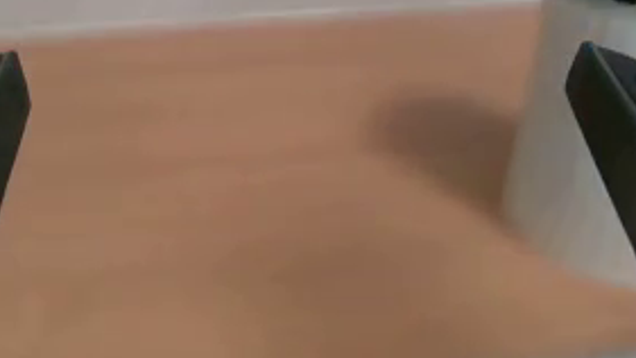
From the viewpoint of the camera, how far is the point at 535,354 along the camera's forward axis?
0.50 m

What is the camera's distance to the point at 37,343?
47.1cm

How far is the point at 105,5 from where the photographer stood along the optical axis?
89.4cm

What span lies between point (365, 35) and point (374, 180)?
329mm

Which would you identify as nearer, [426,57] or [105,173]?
[105,173]

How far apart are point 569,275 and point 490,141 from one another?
19.0 centimetres

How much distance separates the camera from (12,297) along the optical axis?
501mm

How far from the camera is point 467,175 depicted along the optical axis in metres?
0.66

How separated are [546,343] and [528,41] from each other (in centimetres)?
50.7

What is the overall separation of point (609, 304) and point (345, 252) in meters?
0.18

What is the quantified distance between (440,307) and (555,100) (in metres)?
0.16

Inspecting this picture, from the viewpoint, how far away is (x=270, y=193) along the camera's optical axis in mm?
624

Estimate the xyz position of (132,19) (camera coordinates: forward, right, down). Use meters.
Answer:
(0.915, -0.240, -0.206)

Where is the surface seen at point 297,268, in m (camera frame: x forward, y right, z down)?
(0.547, -0.017, 0.064)

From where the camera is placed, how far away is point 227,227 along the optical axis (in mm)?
583

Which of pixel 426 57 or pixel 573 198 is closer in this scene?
pixel 573 198

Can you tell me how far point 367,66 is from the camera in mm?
845

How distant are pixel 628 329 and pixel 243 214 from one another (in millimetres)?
286

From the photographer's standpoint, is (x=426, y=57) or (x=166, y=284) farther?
(x=426, y=57)

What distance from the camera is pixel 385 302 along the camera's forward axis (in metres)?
0.52

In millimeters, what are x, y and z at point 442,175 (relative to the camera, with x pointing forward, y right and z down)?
(659, 106, -5)
